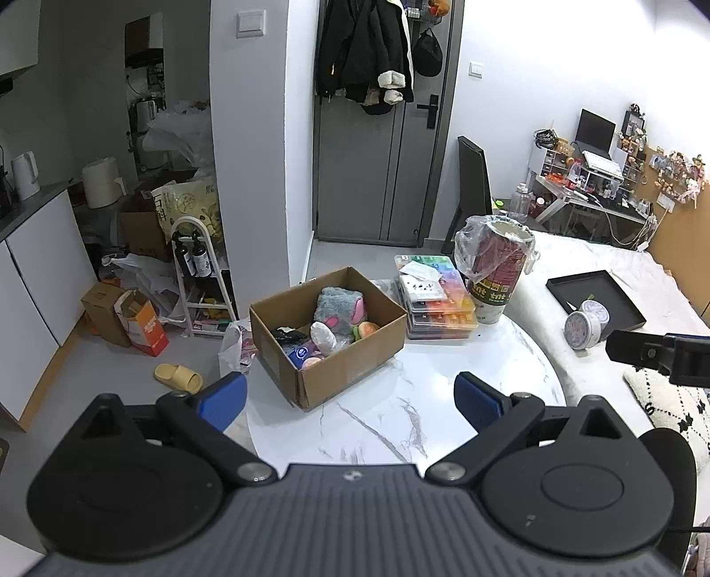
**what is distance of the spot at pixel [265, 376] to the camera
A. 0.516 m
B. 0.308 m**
A

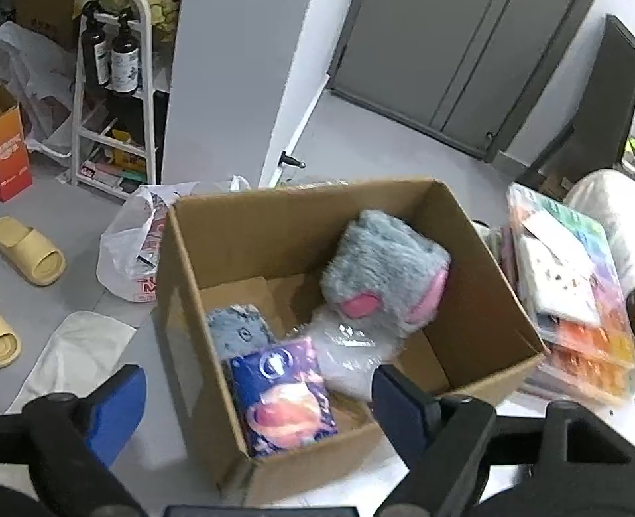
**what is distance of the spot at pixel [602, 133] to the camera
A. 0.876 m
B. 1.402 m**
B

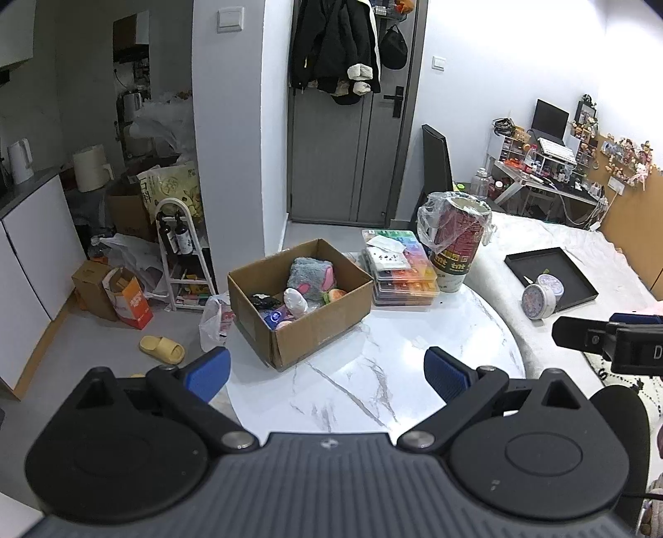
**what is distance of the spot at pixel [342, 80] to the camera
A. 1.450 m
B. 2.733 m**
A

